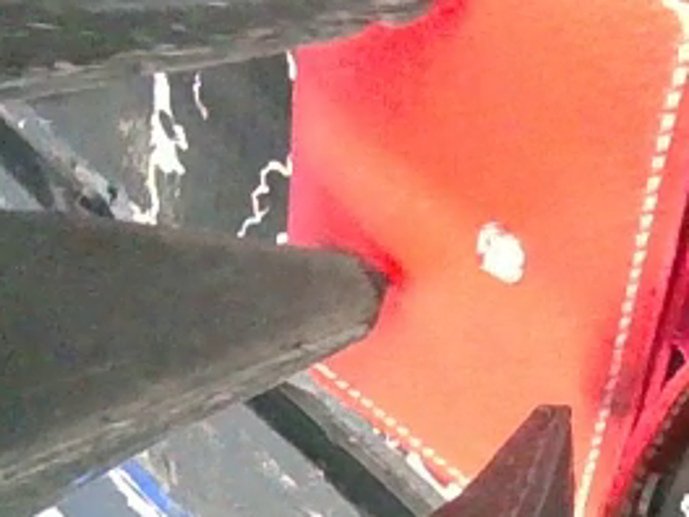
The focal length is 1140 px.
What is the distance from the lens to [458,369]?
0.183 metres

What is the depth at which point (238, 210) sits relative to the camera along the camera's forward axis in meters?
0.244

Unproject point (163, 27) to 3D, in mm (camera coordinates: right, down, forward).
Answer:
(-17, -23, 124)

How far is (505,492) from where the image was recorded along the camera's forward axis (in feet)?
0.352

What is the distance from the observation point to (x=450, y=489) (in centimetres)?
23.7

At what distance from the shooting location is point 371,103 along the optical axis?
0.174m

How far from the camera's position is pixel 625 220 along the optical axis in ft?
0.469

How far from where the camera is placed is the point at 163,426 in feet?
0.551

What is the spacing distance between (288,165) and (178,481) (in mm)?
132

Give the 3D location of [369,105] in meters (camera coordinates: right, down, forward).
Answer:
(0.004, -0.023, 0.174)

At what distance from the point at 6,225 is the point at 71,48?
74 millimetres

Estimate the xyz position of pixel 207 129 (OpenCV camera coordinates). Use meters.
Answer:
(-0.025, -0.026, 0.241)

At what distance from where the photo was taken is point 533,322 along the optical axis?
165 millimetres

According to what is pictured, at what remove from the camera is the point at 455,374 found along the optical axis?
0.605ft

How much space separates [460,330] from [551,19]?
0.187ft
